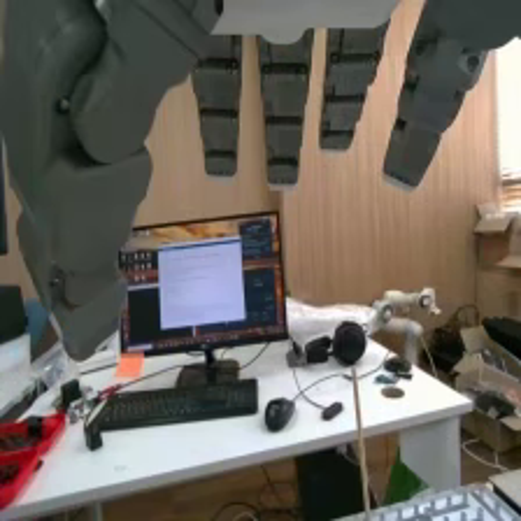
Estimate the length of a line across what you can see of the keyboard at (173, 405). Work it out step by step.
Physical size ≈ 43.8 cm
Endpoints: (97, 414), (257, 396)
Size in the image = sqrt((257 - 97)^2 + (414 - 396)^2) = 161 px
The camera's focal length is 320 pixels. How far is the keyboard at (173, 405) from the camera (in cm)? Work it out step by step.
Depth = focal length * physical size / size in the image = 320 * 43.8 / 161 = 87.1 cm
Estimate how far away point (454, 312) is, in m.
3.034
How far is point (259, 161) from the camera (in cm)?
283.2
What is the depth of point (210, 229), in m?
1.060
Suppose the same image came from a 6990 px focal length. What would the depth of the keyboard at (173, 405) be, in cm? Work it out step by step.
Depth = focal length * physical size / size in the image = 6990 * 43.8 / 161 = 1901.6 cm
